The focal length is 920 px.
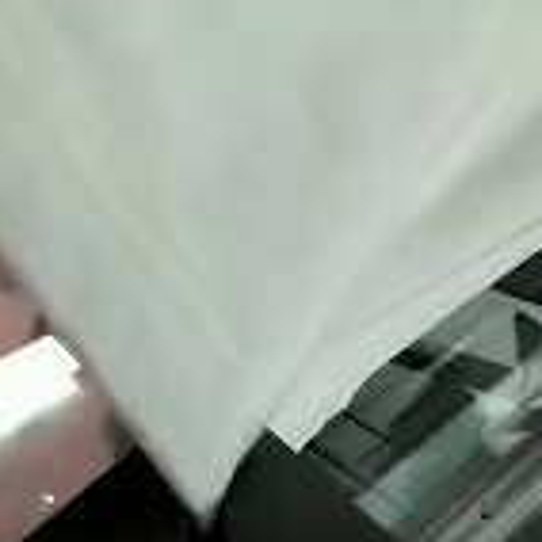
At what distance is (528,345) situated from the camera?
1.817 ft

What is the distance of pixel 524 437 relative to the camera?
581 millimetres

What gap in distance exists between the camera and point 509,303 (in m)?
0.53

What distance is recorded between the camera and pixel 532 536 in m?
0.62

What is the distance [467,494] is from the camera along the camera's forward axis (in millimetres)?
545

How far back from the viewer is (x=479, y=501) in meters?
0.55

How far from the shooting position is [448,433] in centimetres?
52.6

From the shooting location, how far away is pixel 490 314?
0.52 metres
